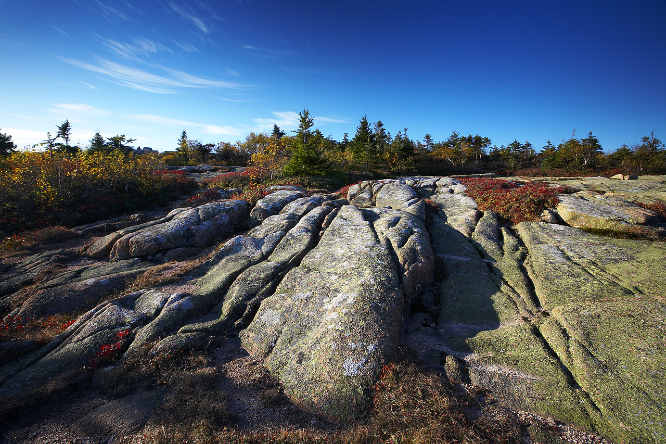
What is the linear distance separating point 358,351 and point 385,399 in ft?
3.14

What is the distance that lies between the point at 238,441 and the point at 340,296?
3.37 m

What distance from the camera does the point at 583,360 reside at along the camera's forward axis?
14.6ft

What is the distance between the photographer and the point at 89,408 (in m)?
4.45

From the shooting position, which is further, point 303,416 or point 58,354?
point 58,354

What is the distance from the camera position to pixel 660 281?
601cm

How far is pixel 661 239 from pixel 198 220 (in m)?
19.2

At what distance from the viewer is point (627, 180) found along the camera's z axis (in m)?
17.5

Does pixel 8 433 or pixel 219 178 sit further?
pixel 219 178

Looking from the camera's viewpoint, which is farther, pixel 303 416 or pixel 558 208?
pixel 558 208

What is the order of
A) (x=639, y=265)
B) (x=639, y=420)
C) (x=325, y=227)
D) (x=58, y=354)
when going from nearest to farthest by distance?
(x=639, y=420) < (x=58, y=354) < (x=639, y=265) < (x=325, y=227)

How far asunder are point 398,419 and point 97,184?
25.0 m

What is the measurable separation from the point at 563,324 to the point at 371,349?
4320 millimetres

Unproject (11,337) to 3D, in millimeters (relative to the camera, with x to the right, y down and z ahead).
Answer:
(-8356, 2991, 6207)

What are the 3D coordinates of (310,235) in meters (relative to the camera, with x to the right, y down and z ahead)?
(-0.97, 0.56, 10.23)

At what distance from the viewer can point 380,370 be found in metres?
4.67

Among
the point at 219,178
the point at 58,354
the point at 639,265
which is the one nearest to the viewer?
the point at 58,354

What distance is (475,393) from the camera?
426 centimetres

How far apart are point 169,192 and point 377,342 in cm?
2380

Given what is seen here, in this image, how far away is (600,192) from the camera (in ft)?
48.3

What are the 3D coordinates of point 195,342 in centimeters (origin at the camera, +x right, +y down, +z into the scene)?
(-336, 294, 582)

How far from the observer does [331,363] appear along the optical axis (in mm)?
4809

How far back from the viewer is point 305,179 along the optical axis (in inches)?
936
